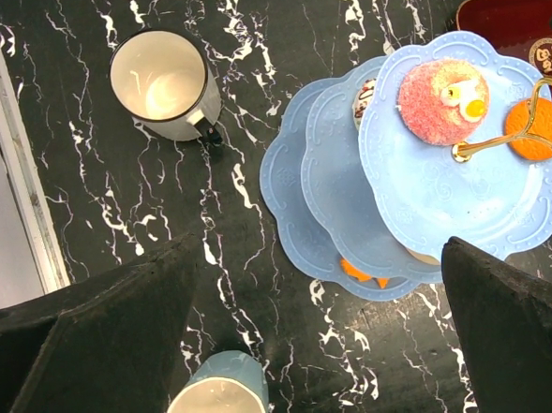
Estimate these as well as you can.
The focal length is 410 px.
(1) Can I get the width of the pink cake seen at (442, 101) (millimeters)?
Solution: Looks like 53 mm.
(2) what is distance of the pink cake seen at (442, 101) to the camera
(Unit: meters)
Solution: Depth: 0.239 m.
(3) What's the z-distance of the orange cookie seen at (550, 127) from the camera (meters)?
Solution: Maybe 0.272 m.
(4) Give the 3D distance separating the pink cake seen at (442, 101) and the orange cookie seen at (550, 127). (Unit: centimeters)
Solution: They're about 9.0 cm apart.
